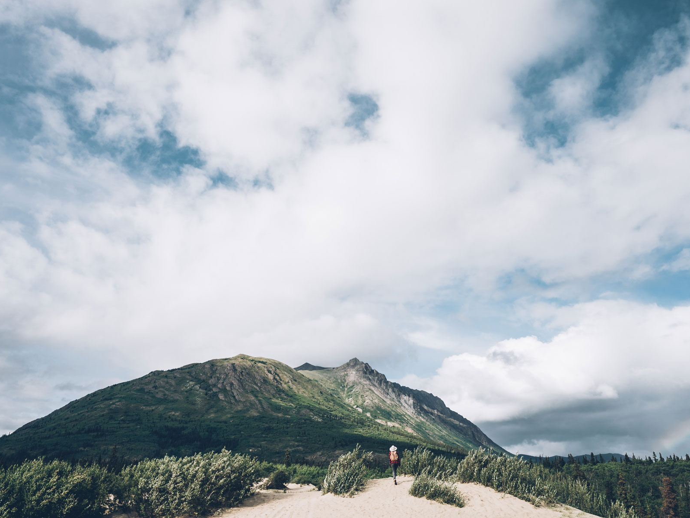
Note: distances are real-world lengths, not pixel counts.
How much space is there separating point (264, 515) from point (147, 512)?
6242 mm

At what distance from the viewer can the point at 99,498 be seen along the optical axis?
748 inches

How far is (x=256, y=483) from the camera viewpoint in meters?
26.2

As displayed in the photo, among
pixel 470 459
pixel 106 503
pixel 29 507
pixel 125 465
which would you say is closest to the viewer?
pixel 29 507

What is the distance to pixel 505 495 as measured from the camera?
20.8m

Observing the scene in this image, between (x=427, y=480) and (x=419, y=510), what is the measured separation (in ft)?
9.31

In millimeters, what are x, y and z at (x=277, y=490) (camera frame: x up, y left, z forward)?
(-17025, 4796, 26199)

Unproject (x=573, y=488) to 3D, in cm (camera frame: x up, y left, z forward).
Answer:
(-2055, -1998, 3138)

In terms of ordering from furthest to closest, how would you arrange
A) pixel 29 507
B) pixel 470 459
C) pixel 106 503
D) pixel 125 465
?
pixel 125 465 > pixel 470 459 > pixel 106 503 > pixel 29 507

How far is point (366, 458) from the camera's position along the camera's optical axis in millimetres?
30510

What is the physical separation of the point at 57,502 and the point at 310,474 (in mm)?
21678

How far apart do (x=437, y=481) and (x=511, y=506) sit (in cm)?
384

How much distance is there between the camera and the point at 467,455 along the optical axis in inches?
1000

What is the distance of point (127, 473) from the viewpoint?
71.1 ft

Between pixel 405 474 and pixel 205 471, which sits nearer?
pixel 205 471

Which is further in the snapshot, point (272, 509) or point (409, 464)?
point (409, 464)

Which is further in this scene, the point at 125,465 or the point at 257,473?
the point at 125,465

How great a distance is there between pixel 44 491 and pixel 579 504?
3491cm

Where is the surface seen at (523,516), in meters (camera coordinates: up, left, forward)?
(-12.99, -8.85, 17.81)

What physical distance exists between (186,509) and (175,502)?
26.0 inches

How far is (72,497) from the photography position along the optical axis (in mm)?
17871

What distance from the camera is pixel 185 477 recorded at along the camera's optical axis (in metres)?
20.4

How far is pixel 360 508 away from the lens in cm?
1846
